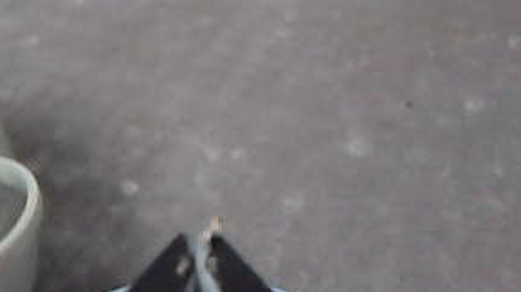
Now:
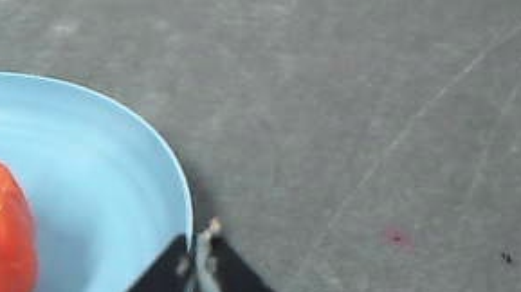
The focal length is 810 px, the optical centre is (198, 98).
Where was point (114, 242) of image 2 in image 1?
out of view
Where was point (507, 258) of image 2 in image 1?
out of view
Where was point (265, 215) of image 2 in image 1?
out of view
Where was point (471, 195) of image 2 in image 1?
out of view
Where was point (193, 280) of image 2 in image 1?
on the gripper
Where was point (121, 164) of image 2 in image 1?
out of view
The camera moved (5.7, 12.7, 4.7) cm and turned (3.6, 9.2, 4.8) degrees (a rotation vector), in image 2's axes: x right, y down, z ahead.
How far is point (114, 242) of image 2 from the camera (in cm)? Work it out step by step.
In image 1: out of view, so can't triangulate
Depth ~ 29.5 cm
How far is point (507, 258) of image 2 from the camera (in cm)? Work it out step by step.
In image 1: out of view, so can't triangulate
Depth ~ 28.4 cm
